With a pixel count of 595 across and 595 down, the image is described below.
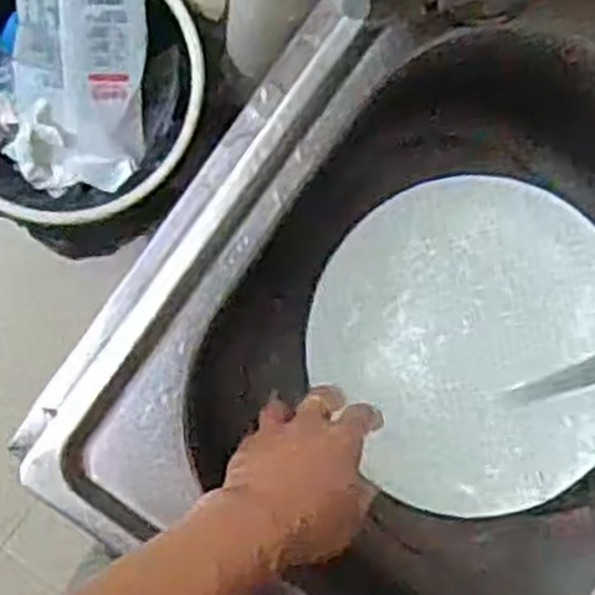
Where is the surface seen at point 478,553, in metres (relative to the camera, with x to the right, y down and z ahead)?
(0.119, 0.169, 0.640)

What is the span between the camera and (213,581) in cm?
38.4

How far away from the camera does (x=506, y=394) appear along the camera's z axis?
1.834 feet

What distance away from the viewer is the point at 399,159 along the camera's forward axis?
629 mm

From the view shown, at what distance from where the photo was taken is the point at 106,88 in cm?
88.9

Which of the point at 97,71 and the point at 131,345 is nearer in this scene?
the point at 131,345

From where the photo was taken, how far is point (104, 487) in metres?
0.460

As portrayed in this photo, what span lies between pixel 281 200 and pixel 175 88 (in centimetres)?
48.9

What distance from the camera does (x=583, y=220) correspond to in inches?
21.94

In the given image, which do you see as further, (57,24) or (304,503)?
(57,24)

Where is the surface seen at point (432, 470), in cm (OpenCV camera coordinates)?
(7.7, 9.9, 55.2)

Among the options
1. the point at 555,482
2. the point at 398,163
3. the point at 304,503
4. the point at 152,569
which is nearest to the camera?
the point at 152,569

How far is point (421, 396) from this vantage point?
1.821ft

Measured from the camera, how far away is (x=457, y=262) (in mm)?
553

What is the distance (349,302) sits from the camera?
548mm

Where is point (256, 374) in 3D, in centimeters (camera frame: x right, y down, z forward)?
(-2.7, 5.0, 62.6)

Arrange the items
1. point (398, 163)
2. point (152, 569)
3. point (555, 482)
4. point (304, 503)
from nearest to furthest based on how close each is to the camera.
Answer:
point (152, 569)
point (304, 503)
point (555, 482)
point (398, 163)

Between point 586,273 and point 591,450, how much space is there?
0.101m

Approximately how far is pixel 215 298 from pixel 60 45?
1.600ft

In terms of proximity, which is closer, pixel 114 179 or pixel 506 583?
pixel 506 583

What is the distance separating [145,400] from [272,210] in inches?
4.41

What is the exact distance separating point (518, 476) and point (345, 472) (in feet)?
0.441

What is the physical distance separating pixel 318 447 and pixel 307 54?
19.0cm
